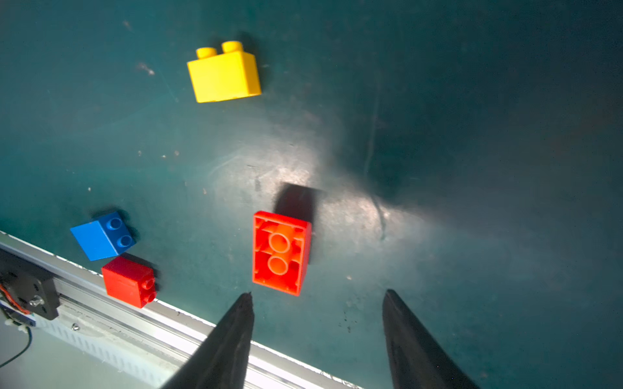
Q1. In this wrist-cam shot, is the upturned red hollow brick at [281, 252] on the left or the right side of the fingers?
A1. Left.

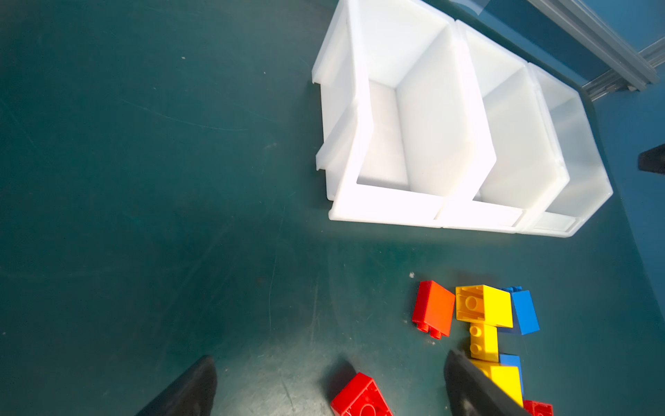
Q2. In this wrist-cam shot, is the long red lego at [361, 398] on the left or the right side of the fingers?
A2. Right.

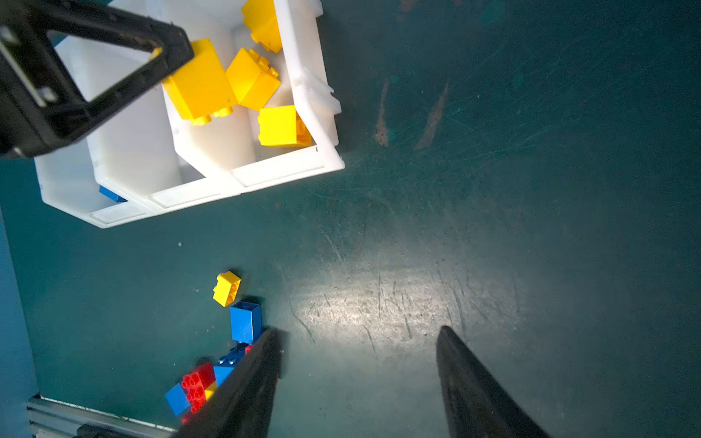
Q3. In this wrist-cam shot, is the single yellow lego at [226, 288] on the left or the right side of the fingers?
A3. Left.

